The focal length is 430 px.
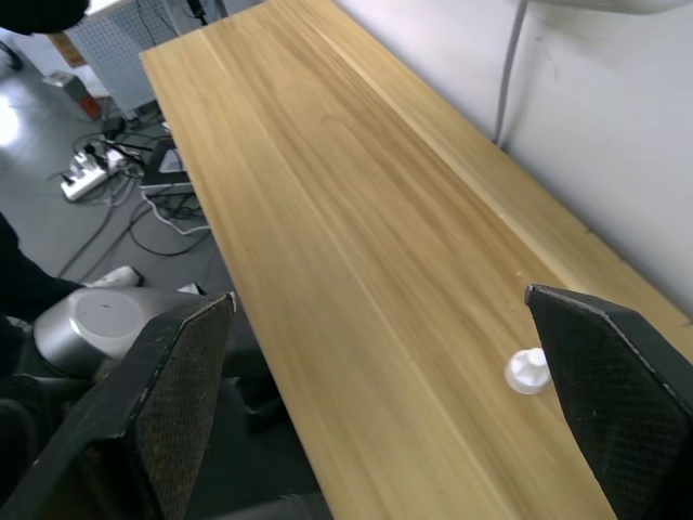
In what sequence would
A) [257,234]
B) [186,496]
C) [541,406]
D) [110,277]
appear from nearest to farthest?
1. [186,496]
2. [541,406]
3. [257,234]
4. [110,277]

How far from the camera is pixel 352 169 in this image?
1.478 ft

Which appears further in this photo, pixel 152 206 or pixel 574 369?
pixel 152 206

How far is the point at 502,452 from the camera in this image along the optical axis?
0.937 feet

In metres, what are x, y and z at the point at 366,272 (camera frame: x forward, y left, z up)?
(0.379, -0.018, -0.013)

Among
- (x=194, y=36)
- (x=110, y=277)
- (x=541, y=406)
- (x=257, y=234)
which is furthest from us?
(x=110, y=277)

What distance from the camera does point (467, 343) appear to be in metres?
0.331

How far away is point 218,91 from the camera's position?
558 millimetres

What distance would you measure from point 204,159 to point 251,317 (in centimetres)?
21.8

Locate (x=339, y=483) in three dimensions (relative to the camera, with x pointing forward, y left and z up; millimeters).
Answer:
(289, 4, -155)

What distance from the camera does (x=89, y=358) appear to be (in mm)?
352

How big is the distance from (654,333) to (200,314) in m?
0.083

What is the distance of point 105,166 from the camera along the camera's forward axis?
51.05 inches

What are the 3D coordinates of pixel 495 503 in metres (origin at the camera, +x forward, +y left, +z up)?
(0.270, -0.096, -0.158)

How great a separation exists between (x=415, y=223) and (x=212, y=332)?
0.330 meters

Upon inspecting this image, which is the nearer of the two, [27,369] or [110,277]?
[27,369]

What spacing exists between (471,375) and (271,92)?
0.416 meters

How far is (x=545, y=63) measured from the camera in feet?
1.283

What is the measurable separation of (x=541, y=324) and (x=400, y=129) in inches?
16.22

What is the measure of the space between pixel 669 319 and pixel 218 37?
650mm

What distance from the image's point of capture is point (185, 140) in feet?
1.671

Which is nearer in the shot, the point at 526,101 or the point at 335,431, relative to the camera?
the point at 335,431

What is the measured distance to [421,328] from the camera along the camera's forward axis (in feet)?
1.124
